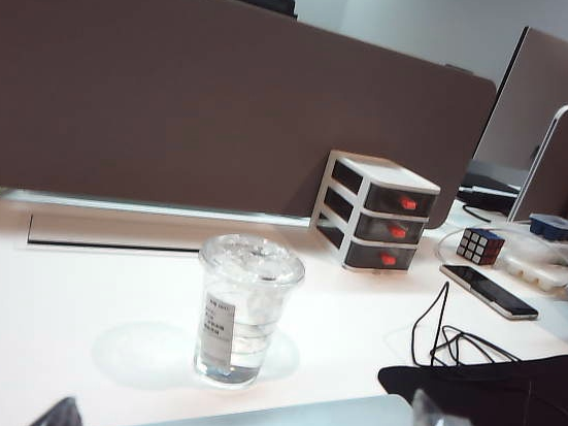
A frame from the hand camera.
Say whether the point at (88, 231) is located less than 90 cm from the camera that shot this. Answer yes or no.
yes

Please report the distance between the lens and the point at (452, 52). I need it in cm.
approx. 358.9 cm

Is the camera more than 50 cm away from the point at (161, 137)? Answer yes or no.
yes

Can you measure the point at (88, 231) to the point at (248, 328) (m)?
approx. 0.348 m

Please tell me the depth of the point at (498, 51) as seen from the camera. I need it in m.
approx. 3.254 m

